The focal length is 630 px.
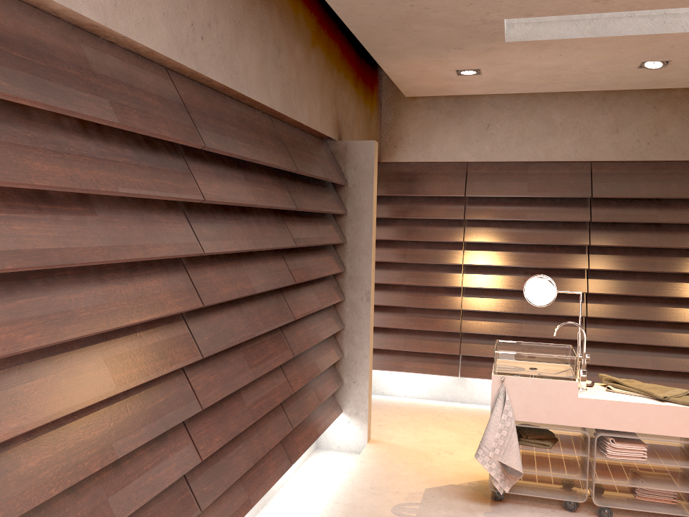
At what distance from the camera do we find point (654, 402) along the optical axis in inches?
122

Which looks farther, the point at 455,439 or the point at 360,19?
the point at 455,439

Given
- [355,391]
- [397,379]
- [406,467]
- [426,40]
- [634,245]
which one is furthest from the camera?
[397,379]

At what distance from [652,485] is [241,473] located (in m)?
2.03

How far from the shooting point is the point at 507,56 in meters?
3.83

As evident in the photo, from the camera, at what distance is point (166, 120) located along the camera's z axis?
6.64ft

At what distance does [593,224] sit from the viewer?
5.01 m

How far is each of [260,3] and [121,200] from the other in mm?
1378

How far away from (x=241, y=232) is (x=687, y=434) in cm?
234

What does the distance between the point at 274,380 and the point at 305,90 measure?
158 cm

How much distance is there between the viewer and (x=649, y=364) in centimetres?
488

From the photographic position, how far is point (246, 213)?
278 centimetres

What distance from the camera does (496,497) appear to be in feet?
10.9

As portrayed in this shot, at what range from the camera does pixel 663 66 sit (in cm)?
394

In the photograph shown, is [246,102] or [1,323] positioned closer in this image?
[1,323]

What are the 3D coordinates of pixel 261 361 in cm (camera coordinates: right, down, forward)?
(-38, 47, 286)

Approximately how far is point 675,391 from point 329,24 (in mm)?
2840

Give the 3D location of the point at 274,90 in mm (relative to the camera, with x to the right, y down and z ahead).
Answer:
(-338, -814, 3037)

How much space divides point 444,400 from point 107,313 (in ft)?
13.7

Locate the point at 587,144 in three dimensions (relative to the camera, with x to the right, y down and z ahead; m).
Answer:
(1.93, -0.91, 4.98)

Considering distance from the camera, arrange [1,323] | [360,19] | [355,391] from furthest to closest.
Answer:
[355,391], [360,19], [1,323]

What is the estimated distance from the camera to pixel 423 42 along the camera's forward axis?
11.7 feet
